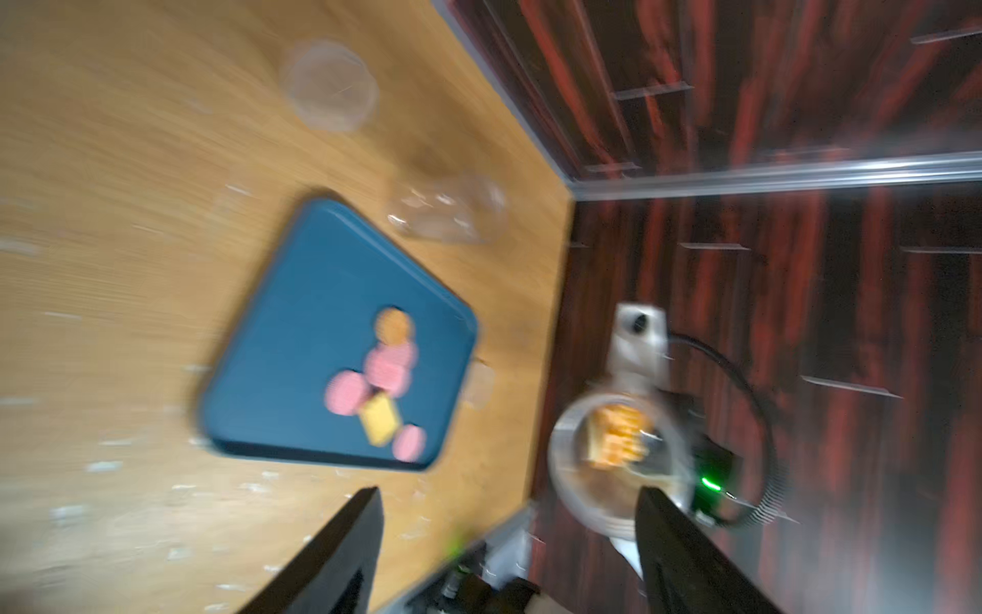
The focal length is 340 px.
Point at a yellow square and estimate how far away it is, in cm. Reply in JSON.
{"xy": [380, 414], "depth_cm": 39.4}
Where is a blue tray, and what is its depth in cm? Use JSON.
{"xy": [339, 273], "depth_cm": 34.5}
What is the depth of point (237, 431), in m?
0.283
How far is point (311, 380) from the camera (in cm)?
33.2
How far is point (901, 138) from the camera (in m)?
0.529
